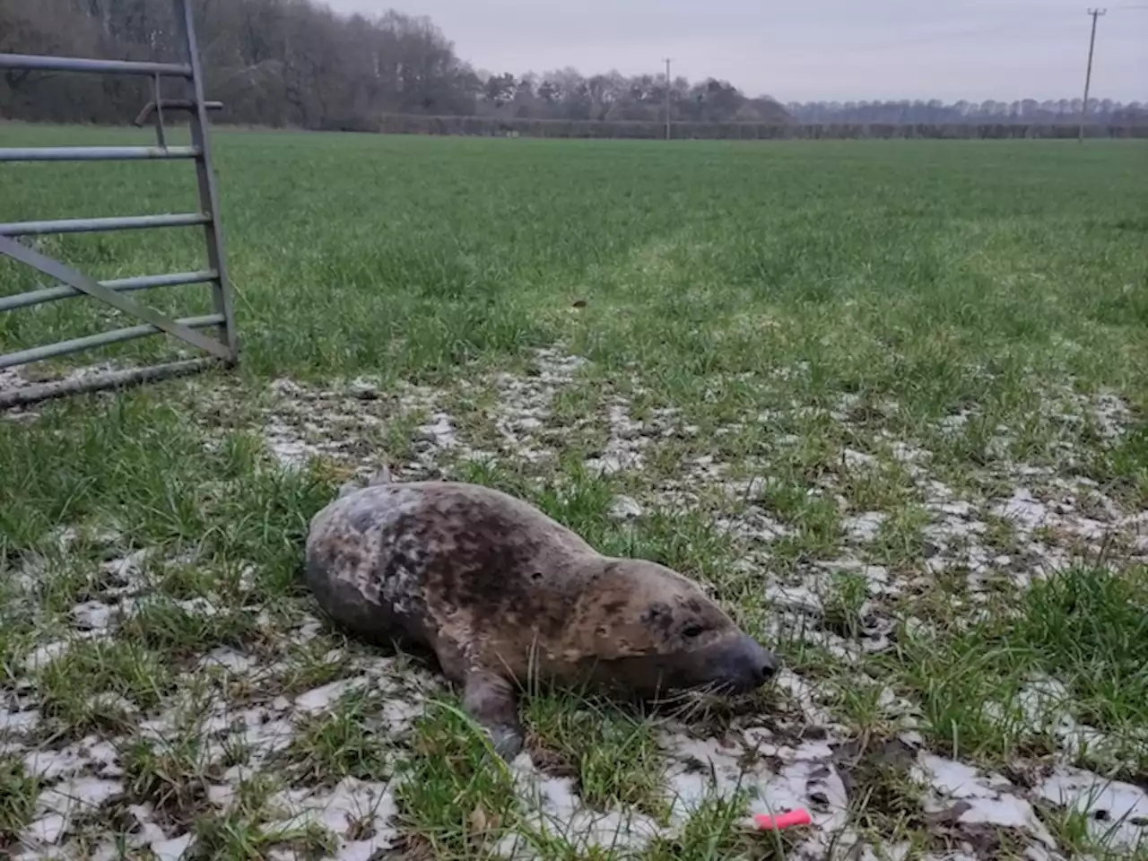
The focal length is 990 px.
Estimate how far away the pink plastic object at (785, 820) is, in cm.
177.3
